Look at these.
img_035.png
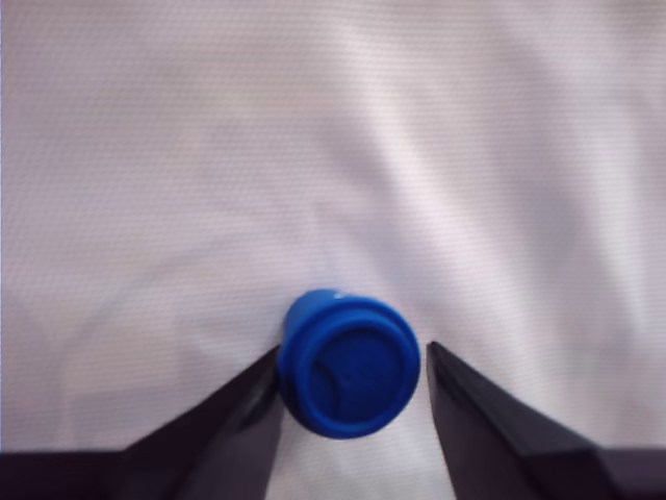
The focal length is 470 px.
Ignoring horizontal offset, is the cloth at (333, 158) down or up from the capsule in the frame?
Up.
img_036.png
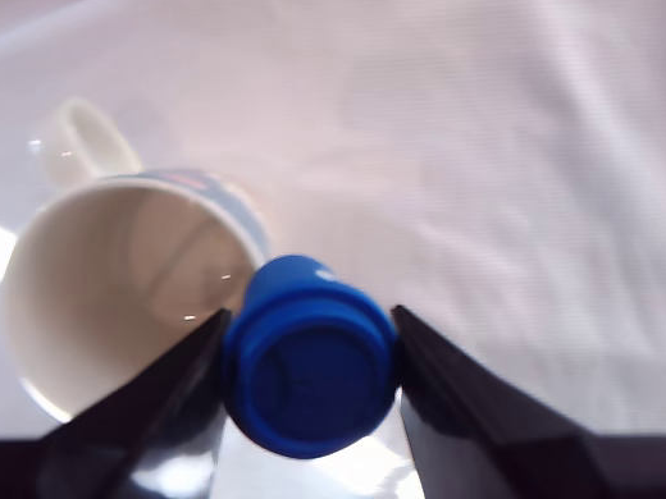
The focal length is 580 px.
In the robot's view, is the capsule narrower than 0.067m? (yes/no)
Yes.
